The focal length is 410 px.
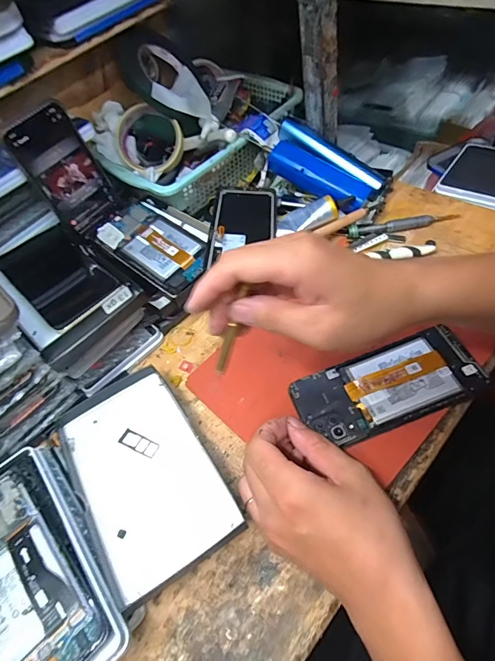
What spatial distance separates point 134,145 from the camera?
1.897 ft

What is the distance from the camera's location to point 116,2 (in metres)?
0.443

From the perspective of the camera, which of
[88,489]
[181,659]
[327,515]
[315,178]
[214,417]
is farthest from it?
[315,178]

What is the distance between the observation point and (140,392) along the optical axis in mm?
392

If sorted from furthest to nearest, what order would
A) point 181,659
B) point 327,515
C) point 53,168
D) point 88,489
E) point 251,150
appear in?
point 251,150
point 53,168
point 88,489
point 181,659
point 327,515

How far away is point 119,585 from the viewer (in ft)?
0.938

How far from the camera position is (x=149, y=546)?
1.004ft

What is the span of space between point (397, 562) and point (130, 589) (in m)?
0.181

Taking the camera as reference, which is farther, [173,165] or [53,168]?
[173,165]

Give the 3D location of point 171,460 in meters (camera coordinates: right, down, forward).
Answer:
(-0.065, 0.111, 0.348)

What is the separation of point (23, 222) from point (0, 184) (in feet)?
0.179

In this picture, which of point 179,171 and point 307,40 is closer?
point 307,40

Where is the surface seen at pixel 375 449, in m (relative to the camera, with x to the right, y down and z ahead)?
(0.106, 0.098, 0.337)

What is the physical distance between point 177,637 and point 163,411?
0.555ft

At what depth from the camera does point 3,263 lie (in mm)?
467

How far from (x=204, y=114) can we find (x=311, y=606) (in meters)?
0.560

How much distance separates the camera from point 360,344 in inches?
10.18

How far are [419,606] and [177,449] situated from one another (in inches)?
8.07

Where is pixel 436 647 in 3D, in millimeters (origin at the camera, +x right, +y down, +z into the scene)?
(107, 181, 232)

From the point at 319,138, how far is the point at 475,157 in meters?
0.211

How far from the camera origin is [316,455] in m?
0.297

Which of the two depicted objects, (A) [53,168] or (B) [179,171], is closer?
(A) [53,168]

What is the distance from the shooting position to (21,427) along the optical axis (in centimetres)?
38.0
